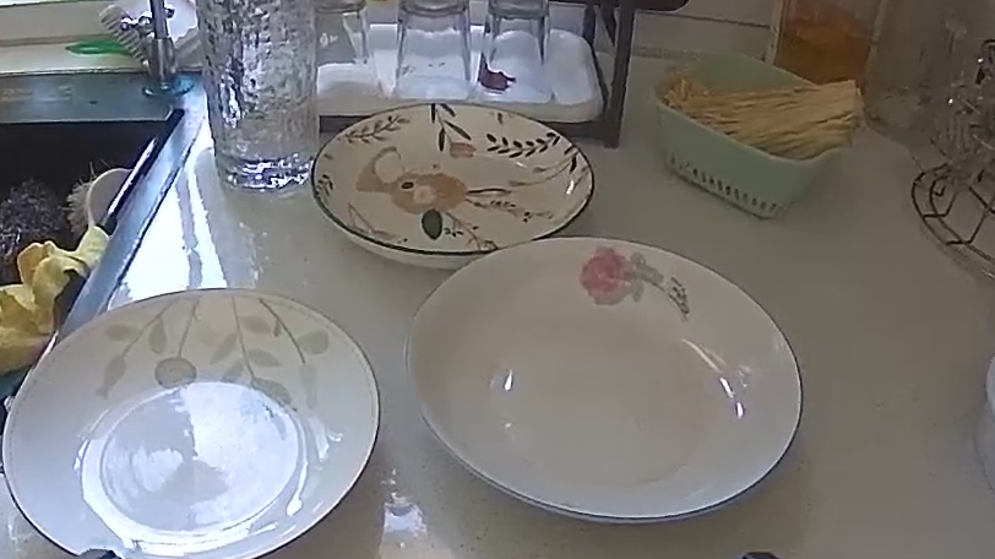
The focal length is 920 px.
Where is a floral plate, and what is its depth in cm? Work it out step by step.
Pixel: (452, 175)
Edge pixels: (311, 180), (594, 180)
Apparent span = 594 - 311 = 283 px
True span: about 18.4 cm
Distance from the camera = focal length * true span / apparent span = 920 * 18.4 / 283 = 59.8 cm
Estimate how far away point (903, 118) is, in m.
0.691
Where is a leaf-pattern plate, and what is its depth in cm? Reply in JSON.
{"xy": [191, 427], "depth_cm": 45.6}
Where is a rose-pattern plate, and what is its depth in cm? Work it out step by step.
Pixel: (605, 378)
Edge pixels: (412, 380), (800, 380)
Apparent span = 800 - 412 = 388 px
True span: about 19.7 cm
Distance from the camera = focal length * true span / apparent span = 920 * 19.7 / 388 = 46.7 cm
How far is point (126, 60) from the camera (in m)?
0.790
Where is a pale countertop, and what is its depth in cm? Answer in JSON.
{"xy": [863, 338], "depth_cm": 51.7}
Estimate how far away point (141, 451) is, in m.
0.442
